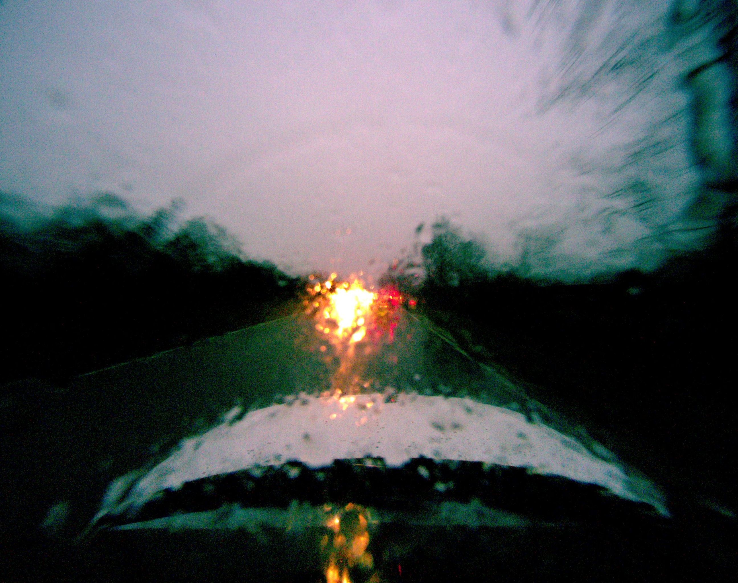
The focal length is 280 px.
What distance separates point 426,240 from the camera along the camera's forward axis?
26.2 meters

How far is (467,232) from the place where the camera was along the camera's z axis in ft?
65.0

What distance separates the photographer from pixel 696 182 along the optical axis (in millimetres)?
4531

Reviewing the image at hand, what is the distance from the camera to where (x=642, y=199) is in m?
6.91

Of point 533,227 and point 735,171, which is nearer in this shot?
point 735,171

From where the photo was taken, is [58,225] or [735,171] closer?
[735,171]

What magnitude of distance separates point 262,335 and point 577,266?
426 inches

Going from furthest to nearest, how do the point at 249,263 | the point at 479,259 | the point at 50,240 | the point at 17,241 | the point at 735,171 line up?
the point at 249,263, the point at 479,259, the point at 50,240, the point at 17,241, the point at 735,171

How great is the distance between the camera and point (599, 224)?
27.3 ft

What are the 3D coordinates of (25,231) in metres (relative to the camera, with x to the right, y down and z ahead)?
(-11.31, -1.88, 8.95)

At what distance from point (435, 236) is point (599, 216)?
18050 millimetres

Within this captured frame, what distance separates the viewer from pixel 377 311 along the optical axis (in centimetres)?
1825

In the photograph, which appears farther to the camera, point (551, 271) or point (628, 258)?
point (551, 271)

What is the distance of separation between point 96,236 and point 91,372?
8.67 metres

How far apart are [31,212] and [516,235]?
1779cm

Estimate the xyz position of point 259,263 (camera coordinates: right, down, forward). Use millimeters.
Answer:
(-10811, -2435, 26051)

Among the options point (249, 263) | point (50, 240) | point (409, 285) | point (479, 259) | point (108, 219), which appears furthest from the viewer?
point (409, 285)

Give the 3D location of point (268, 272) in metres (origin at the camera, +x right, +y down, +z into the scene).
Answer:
(-10.90, -1.84, 28.57)

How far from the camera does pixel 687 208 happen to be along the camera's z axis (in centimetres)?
499

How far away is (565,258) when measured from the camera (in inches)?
431

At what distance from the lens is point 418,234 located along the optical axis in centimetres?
2652

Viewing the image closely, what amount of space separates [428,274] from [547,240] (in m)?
21.7

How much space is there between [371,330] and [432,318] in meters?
4.72
